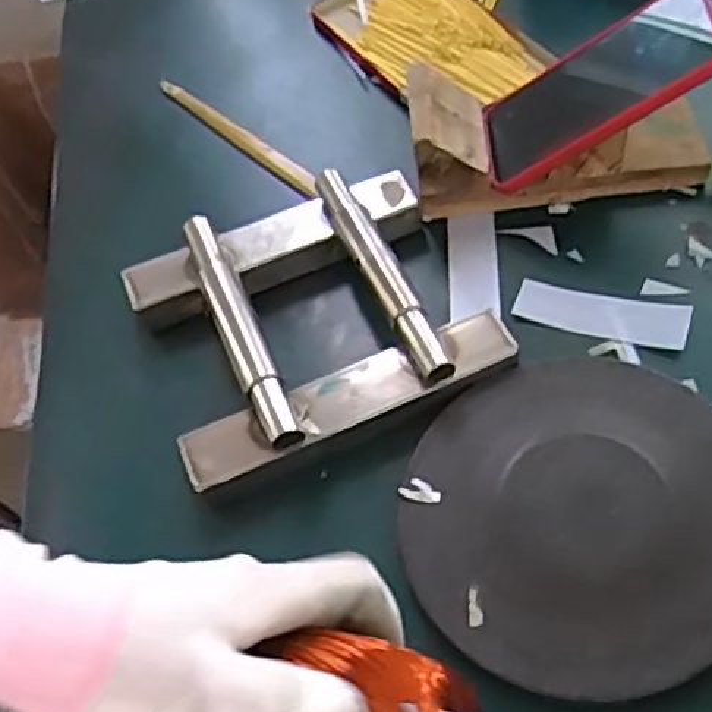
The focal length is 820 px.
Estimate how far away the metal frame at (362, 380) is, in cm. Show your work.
Endpoints: (180, 460), (502, 321)
Physical size ≈ 21.6 cm
Size in the image = √((502 - 180)² + (460 - 321)²) = 351 px
Distance = focal length × physical size / size in the image = 820 × 21.6 / 351 = 50.5 cm
